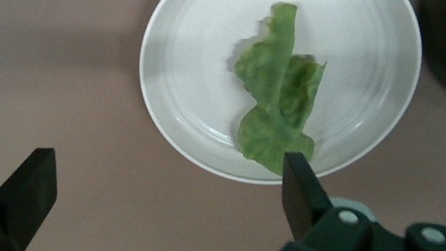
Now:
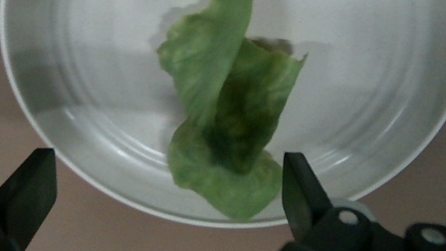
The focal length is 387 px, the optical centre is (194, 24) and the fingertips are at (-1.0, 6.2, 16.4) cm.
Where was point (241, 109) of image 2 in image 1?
[291, 96]
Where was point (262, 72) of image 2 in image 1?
[301, 74]
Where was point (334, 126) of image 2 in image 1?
[347, 105]
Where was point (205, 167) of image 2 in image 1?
[267, 138]
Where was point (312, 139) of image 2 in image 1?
[335, 113]
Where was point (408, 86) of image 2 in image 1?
[388, 77]
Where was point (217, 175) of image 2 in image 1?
[275, 144]
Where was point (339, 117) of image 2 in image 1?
[351, 98]
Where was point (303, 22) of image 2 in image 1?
[321, 43]
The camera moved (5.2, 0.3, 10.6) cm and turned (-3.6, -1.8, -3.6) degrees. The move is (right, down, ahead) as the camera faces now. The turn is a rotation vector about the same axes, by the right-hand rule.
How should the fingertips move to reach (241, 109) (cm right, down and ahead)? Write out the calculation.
Match in image 1: (291, 96)
Lens distortion: small
With the camera's turn undone = (291, 96) rotated by (3.6, 1.8, 3.6) degrees = (299, 78)
Parallax in x = 299 - 241 = 58 px
Pixels from centre = 299 - 194 = 105 px
Depth = (focal length * move right - pixels from centre * move ahead) / parallax = (387 * 5.2 - 105 * 10.6) / 58 = (2012.4 - 1113) / 58 = 899.4 / 58 = 15.5 cm
Right of the camera = (x - centre x) * depth / focal length = (241 - 194) * 15.5 / 387 = 1.9 cm
Down from the camera = (y - centre y) * depth / focal length = (109 - 24) * 15.5 / 387 = 3.4 cm
Offset = (right, down, depth) - fingertips = (1.9, 3.4, 15.5) - (-1.0, 6.2, 16.4) = (2.9, -2.8, -0.9) cm
If I closed now, would that point be between the fingertips? no
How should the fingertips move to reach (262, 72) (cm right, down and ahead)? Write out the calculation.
Match in image 1: (301, 74)
Lens distortion: small
With the camera's turn undone = (301, 74) rotated by (3.6, 1.8, 3.6) degrees = (311, 57)
Parallax in x = 311 - 262 = 49 px
Pixels from centre = 311 - 194 = 117 px
Depth = (focal length * move right - pixels from centre * move ahead) / parallax = (387 * 5.2 - 117 * 10.6) / 49 = (2012.4 - 1240.2) / 49 = 772.2 / 49 = 15.8 cm
Right of the camera = (x - centre x) * depth / focal length = (262 - 194) * 15.8 / 387 = 2.8 cm
Down from the camera = (y - centre y) * depth / focal length = (72 - 24) * 15.8 / 387 = 2.0 cm
Offset = (right, down, depth) - fingertips = (2.8, 2.0, 15.8) - (-1.0, 6.2, 16.4) = (3.8, -4.2, -0.6) cm
If I closed now, would that point be between the fingertips? no
